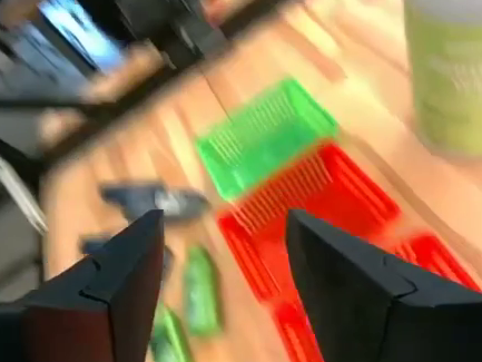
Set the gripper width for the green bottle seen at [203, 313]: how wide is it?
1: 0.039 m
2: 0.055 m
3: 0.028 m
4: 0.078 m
1

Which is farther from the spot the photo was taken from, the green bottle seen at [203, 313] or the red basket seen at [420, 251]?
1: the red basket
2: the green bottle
2

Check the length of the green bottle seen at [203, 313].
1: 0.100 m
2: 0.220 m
1

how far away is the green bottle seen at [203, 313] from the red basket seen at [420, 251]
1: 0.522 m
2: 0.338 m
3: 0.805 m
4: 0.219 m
4

